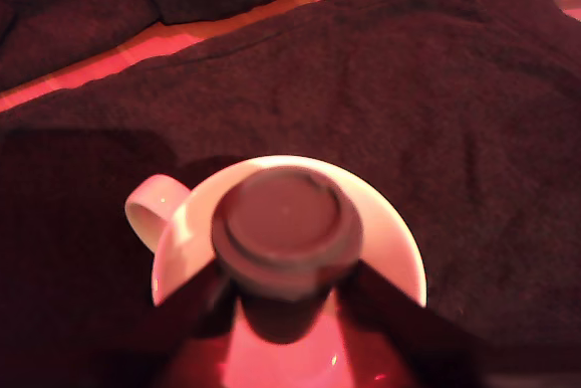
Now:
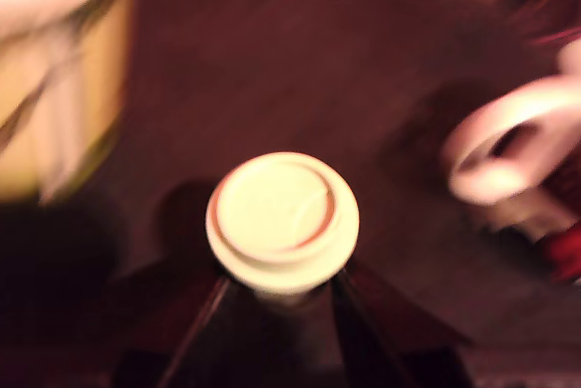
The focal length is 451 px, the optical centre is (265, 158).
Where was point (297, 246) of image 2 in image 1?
moved
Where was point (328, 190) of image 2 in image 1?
moved
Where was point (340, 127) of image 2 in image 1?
[566, 312]
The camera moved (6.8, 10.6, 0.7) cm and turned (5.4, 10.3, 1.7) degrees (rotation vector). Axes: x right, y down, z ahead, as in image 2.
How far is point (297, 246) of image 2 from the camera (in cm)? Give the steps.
Match in image 1: it moved, so can't triangulate
Depth ≈ 9.0 cm
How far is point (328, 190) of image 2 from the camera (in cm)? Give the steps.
Match in image 1: it moved, so can't triangulate
Depth ≈ 9.9 cm
